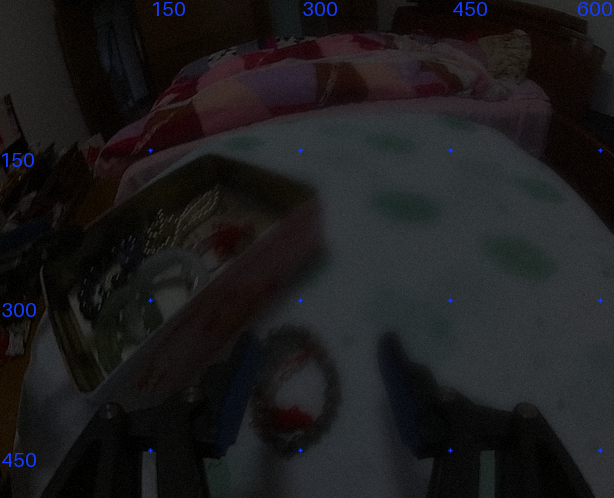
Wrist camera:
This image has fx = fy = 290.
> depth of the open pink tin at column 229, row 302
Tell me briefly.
Estimated at 0.157 metres.
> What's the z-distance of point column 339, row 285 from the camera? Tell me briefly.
0.191 metres.
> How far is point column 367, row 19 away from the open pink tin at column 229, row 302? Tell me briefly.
roughly 3.700 metres
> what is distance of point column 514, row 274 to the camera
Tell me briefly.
About 0.173 metres.
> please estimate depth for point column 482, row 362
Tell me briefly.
Roughly 0.136 metres from the viewpoint.
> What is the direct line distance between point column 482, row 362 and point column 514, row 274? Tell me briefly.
Close to 0.080 metres.
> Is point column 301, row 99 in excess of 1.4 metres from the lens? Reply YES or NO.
NO
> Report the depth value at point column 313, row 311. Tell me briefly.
About 0.179 metres from the camera.
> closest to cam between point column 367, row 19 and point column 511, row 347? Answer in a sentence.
Point column 511, row 347 is closer.
